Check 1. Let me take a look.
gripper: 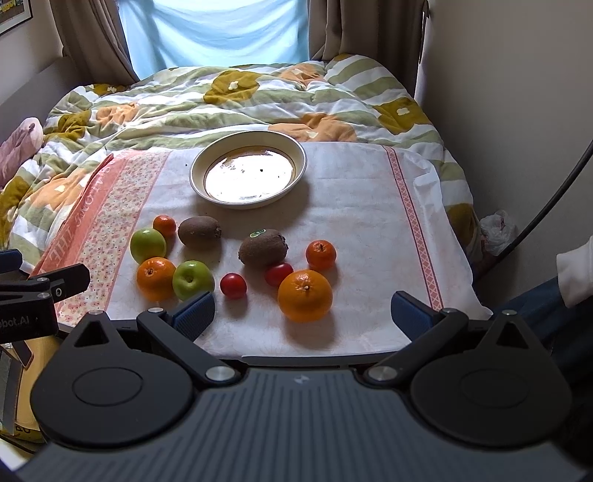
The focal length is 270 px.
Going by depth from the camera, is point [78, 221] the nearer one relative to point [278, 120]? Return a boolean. True
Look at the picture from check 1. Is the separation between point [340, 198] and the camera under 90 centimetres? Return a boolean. True
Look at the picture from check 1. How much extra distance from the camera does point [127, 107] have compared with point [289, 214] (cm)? 60.7 centimetres
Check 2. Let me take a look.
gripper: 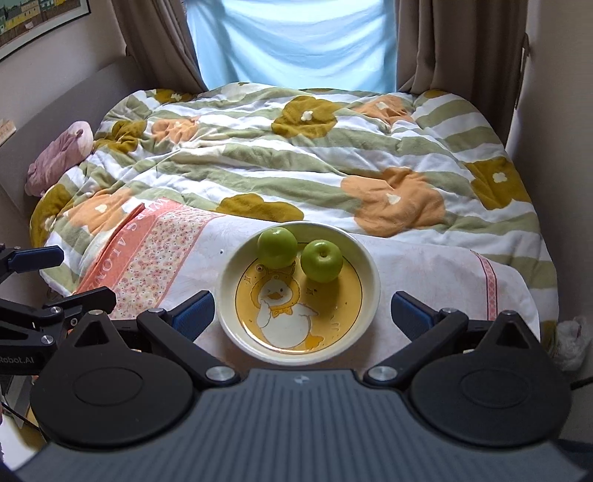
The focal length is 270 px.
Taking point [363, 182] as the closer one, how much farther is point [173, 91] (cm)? 63.2 centimetres
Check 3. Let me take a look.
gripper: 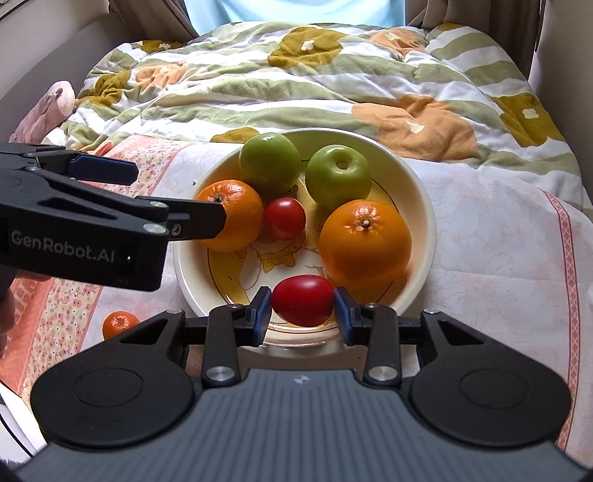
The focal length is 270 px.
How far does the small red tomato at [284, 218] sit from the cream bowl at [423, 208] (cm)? 10.5 centimetres
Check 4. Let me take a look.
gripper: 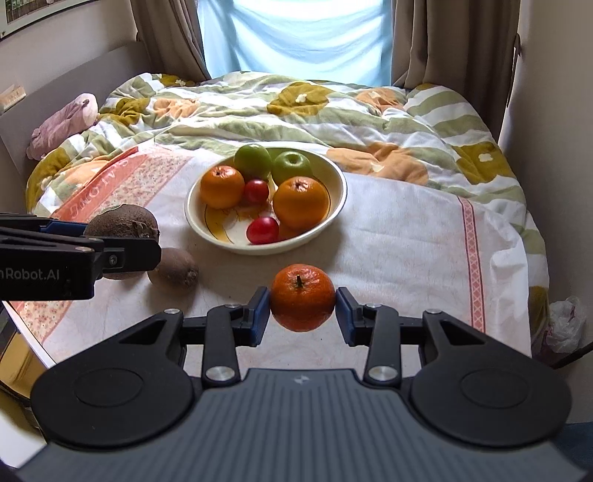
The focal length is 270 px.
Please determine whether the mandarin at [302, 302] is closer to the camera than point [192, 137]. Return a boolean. True
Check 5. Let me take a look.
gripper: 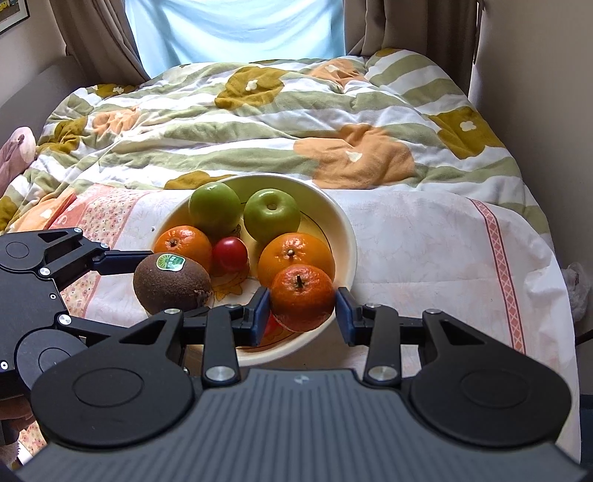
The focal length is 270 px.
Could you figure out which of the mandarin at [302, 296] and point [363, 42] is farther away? Point [363, 42]
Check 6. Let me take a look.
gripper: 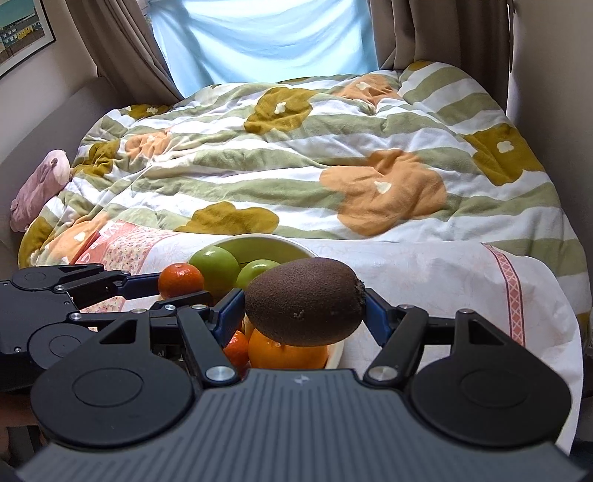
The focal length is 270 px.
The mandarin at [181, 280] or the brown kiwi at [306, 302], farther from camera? The mandarin
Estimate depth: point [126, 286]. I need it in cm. 17.5 centimetres
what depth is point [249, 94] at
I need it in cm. 98.7 centimetres
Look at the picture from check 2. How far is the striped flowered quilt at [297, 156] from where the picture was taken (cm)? 84.8 centimetres
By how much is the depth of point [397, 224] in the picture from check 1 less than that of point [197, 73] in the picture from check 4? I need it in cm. 104.5 centimetres
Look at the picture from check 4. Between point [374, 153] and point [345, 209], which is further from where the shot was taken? Point [374, 153]
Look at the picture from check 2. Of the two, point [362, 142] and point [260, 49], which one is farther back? Point [260, 49]
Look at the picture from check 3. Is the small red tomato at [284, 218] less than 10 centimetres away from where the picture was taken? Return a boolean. False
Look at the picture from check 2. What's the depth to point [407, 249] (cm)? 38.5 centimetres
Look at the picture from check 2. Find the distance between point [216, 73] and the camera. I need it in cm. 148.1 centimetres
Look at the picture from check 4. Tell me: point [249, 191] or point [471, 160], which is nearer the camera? Point [249, 191]
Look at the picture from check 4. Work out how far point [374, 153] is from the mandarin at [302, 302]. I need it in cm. 73.1 centimetres
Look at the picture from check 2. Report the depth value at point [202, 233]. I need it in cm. 44.4 centimetres
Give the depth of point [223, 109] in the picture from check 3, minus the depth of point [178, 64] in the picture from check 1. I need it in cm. -71.6 centimetres
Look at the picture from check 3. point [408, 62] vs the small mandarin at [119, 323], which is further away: Point [408, 62]
